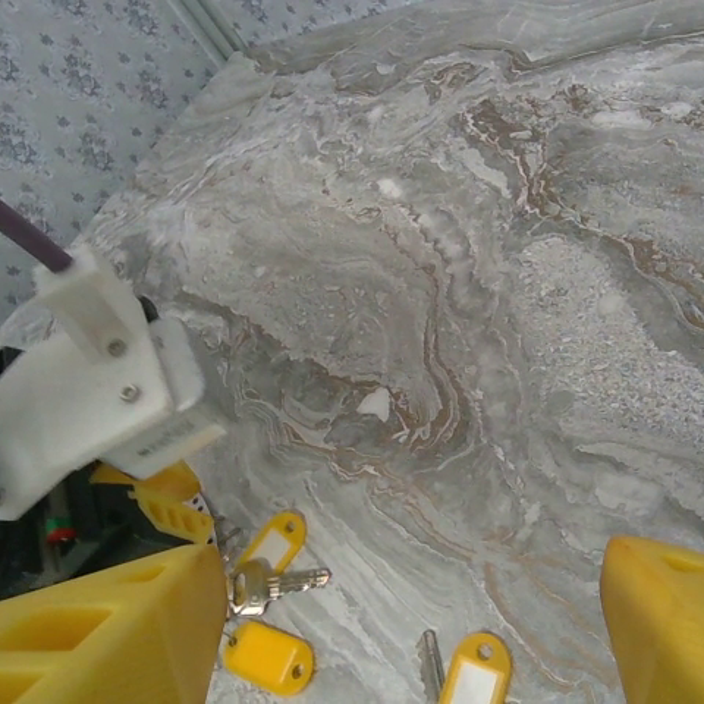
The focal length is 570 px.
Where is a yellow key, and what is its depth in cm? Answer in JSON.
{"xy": [481, 663], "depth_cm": 20.7}
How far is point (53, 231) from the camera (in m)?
0.685
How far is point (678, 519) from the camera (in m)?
0.205
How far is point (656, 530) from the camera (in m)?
0.207
